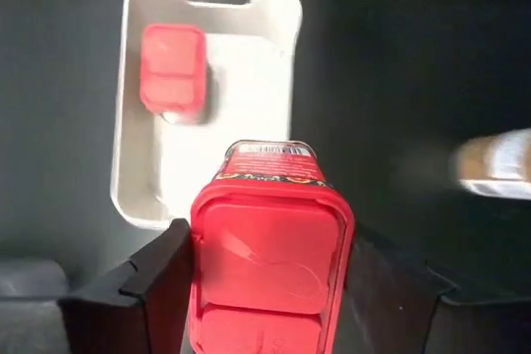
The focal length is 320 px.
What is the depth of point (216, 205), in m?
0.085
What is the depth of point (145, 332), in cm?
6.1
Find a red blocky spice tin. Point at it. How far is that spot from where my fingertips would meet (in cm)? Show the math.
Where the fingertips would meet: pixel (264, 235), depth ~ 11.0 cm
Red blocky spice tin: pixel (272, 217), depth ~ 8.4 cm
Forward = object depth - fingertip depth = 8.4 - 11.0 = -2.6 cm
Right of the fingertips ~ 0.0 cm
Down from the fingertips ~ -0.9 cm
Total distance = sqrt(forward**2 + right**2 + down**2) = sqrt((-2.6)**2 + 0.0**2 + (-0.9)**2) = 2.8 cm
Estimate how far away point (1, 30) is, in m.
0.323
